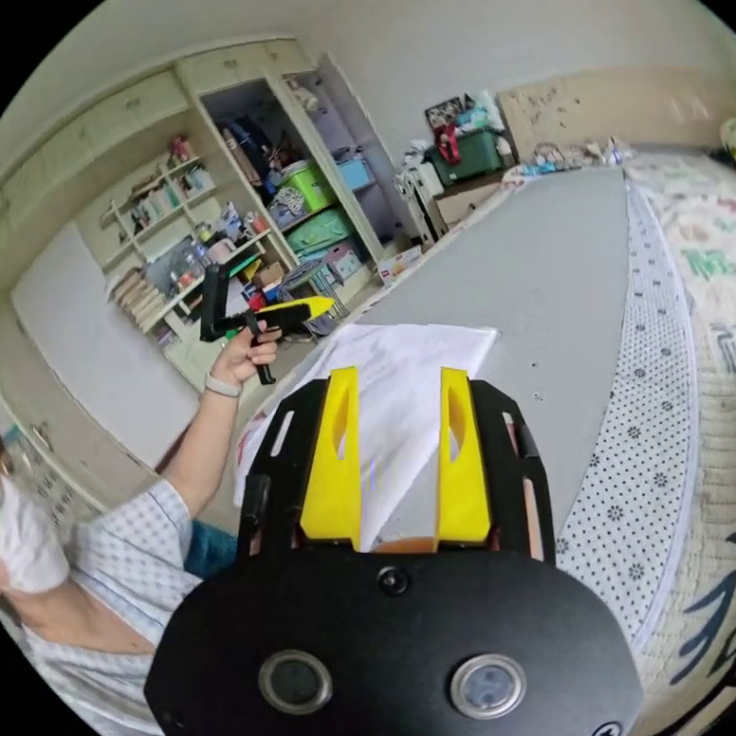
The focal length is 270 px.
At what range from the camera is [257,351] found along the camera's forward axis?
45.0cm

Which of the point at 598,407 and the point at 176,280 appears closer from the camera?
the point at 598,407

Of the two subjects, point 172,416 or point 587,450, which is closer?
point 587,450

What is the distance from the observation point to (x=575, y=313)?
1.090 feet

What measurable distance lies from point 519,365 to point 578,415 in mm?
112

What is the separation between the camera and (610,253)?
1.244ft

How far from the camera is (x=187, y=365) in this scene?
6.730 feet

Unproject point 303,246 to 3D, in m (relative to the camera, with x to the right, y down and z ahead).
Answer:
(-0.700, -1.279, 2.625)

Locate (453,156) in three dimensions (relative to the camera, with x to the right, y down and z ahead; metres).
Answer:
(0.714, -1.885, 1.865)

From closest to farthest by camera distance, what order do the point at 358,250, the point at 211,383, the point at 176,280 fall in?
the point at 211,383 < the point at 176,280 < the point at 358,250

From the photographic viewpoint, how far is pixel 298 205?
2.481 m

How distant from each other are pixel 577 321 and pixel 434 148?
259.3cm

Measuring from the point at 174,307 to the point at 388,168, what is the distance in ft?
8.977

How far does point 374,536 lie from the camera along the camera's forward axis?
0.250 metres

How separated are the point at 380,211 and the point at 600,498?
3760 mm

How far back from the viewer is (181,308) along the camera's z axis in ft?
6.756

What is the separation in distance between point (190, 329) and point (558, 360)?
2.521m

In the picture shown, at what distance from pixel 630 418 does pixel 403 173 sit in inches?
105.88

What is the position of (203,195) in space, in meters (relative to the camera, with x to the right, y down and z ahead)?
(-1.849, -1.879, 2.293)

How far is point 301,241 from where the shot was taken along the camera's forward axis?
2613 millimetres

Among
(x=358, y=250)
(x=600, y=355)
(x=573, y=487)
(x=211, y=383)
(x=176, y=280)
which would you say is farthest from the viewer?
(x=358, y=250)

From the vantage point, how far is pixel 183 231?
2.330 m

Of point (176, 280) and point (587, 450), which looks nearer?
point (587, 450)
